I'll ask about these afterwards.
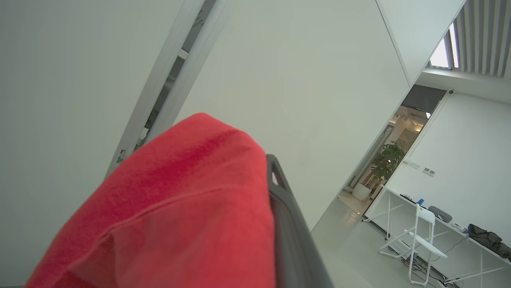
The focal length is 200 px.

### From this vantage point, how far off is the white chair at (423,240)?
approximately 203 centimeters

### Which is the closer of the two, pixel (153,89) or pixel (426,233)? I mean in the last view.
pixel (153,89)

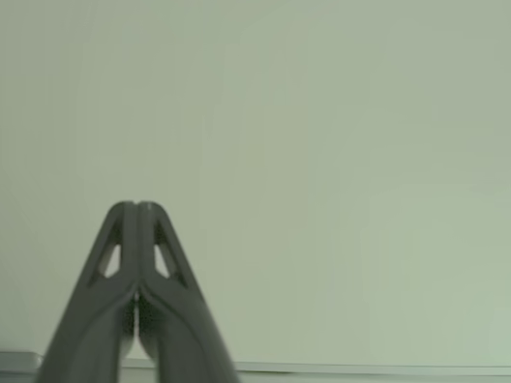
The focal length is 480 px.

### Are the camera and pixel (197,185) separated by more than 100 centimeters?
no

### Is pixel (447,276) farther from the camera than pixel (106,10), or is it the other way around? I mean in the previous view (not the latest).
pixel (447,276)

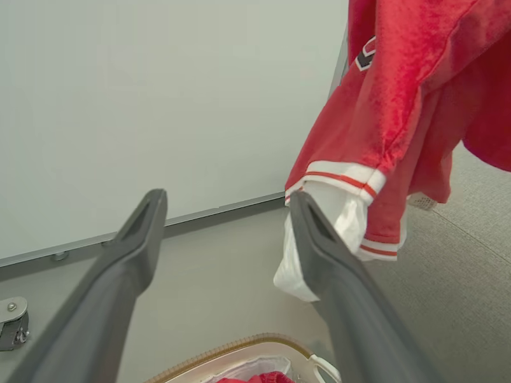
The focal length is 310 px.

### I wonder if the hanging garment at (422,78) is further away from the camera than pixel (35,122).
no

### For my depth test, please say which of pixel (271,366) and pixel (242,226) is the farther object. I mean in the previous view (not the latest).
pixel (271,366)

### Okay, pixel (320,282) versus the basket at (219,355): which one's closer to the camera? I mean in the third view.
pixel (320,282)

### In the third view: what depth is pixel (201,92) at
approximately 60 centimeters

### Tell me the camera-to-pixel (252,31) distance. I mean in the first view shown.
approximately 48 centimeters

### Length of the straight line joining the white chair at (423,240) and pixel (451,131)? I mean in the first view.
approximately 162 centimeters

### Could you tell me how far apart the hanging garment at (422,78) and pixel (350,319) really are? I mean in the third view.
approximately 14 centimeters

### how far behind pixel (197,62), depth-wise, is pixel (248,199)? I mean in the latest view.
approximately 28 centimeters

